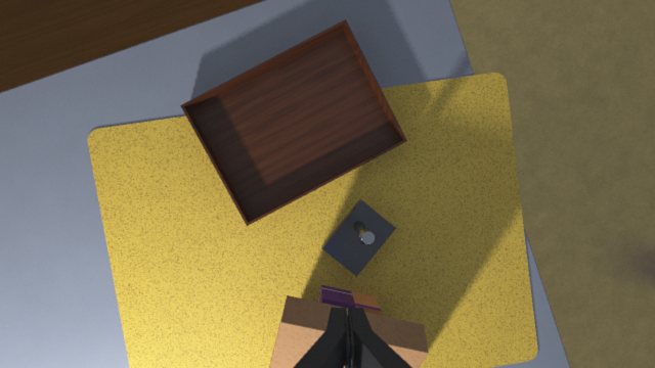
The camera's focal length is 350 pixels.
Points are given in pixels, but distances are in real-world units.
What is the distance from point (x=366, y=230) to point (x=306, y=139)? 11.5 cm
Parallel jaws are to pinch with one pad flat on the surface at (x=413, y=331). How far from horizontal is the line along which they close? 30°
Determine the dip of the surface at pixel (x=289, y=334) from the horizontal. 30°
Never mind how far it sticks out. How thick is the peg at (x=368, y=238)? 1.1 cm
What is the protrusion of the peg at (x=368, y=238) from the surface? 5.9 cm
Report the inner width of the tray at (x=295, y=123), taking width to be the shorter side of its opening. 12.5 cm
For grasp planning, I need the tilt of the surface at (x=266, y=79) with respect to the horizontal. 0°
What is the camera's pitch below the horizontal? 86°
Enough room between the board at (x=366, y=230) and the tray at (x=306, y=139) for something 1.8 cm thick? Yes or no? yes
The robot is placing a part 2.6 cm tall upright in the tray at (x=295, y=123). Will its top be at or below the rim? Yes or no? no
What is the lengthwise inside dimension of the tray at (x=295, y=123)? 17.1 cm
